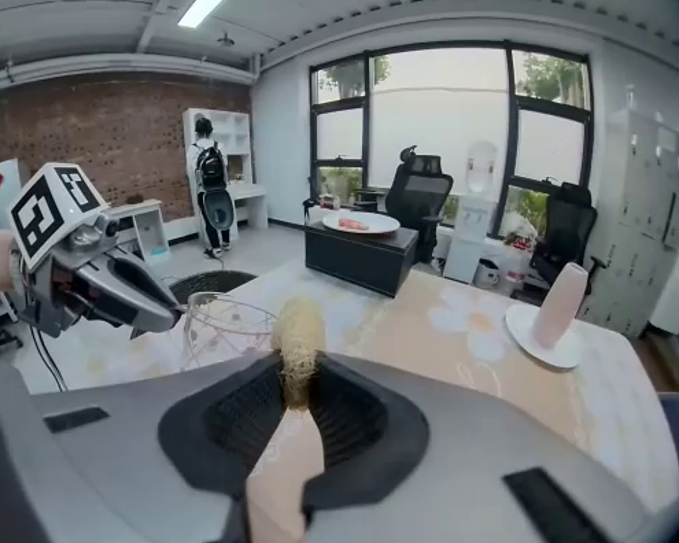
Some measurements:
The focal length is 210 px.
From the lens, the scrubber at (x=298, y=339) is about 10.8 centimeters away.
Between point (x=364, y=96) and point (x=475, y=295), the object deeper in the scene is point (x=364, y=96).
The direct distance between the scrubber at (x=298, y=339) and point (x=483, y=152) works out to 220.9 centimeters.
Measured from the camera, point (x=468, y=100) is 171.1 centimeters away.
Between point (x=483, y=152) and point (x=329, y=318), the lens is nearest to point (x=329, y=318).
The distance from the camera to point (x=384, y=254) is 35.1 centimeters.
